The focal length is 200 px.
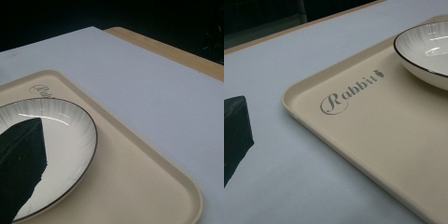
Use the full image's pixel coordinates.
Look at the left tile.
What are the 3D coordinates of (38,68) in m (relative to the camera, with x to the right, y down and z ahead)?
(-0.163, -0.097, 0.457)

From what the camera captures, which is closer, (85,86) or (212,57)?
(85,86)

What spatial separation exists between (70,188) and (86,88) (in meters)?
0.218

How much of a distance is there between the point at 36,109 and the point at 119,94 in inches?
5.59

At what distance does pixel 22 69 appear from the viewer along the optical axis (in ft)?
1.495

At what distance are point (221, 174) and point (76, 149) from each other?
18.2 centimetres

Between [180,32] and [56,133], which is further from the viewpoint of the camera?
[180,32]

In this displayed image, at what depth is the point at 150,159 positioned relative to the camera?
0.250 meters

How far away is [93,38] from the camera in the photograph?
1.886ft

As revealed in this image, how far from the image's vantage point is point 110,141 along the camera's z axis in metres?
0.278

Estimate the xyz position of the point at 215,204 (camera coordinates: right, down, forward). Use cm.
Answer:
(10.8, 9.7, 20.7)

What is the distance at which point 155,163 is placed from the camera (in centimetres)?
24.6

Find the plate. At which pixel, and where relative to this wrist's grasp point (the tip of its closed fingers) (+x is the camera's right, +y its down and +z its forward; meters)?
(63, 131), offset (-0.083, 0.021, 0.185)

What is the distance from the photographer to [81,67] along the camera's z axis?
0.449m

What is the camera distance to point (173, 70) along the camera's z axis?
0.419 meters

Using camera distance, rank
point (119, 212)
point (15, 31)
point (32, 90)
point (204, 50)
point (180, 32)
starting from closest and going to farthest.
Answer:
point (119, 212) < point (32, 90) < point (15, 31) < point (180, 32) < point (204, 50)

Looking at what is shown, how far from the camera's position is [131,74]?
1.363 ft

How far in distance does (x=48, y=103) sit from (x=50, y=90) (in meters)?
0.085
